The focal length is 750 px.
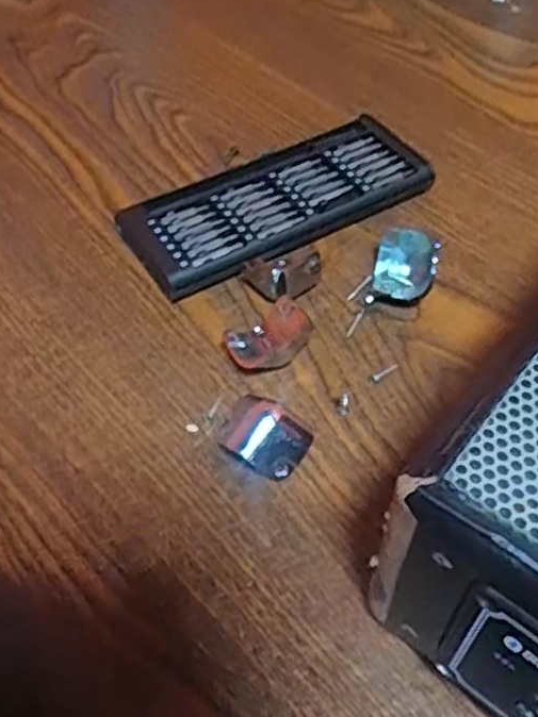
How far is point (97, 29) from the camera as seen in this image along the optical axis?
482mm

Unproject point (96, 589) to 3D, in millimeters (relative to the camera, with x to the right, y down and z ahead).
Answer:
(-62, 84, 272)

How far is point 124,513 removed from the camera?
0.288 metres

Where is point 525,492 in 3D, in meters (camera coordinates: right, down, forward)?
(0.063, 0.033, 0.183)

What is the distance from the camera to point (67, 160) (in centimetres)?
42.3

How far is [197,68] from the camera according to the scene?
44.5 centimetres

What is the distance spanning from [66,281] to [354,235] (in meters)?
0.143

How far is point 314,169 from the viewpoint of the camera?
1.231ft

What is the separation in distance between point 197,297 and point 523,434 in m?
0.190

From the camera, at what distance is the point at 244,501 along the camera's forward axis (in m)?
0.289

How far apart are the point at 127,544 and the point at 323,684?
0.087 meters

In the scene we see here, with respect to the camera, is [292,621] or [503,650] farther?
[292,621]

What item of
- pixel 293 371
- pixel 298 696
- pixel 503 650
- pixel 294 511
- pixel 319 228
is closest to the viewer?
pixel 503 650

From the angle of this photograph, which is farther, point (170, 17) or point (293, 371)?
point (170, 17)

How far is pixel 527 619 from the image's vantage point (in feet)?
0.599

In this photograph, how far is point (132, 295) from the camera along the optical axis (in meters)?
0.351

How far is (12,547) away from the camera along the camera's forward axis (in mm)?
281

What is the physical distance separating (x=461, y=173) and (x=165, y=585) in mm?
262

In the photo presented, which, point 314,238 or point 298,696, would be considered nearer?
point 298,696

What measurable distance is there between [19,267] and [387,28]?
0.281 meters

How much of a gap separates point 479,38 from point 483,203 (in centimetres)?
15.1

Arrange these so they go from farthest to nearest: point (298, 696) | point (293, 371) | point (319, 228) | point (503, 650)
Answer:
point (319, 228), point (293, 371), point (298, 696), point (503, 650)

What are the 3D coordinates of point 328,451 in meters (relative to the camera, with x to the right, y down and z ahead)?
(0.024, 0.037, 0.301)
